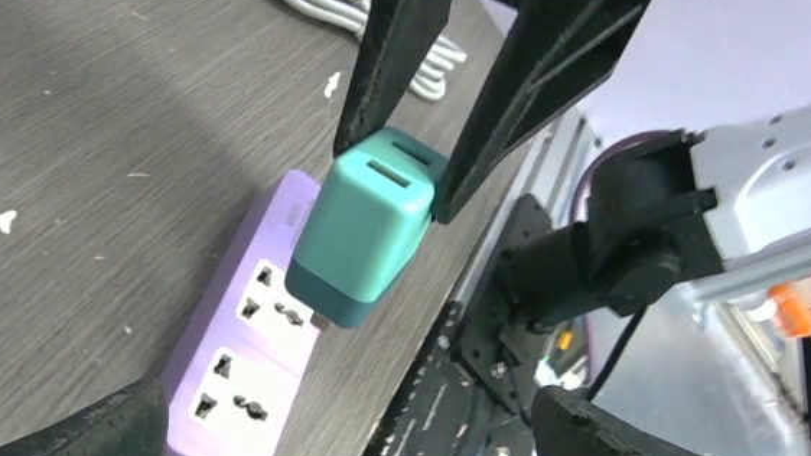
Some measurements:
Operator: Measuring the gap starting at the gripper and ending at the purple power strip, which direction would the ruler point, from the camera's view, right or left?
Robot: Left.
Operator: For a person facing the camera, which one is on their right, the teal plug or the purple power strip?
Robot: The purple power strip.
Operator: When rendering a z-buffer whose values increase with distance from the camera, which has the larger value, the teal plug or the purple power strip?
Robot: The purple power strip.
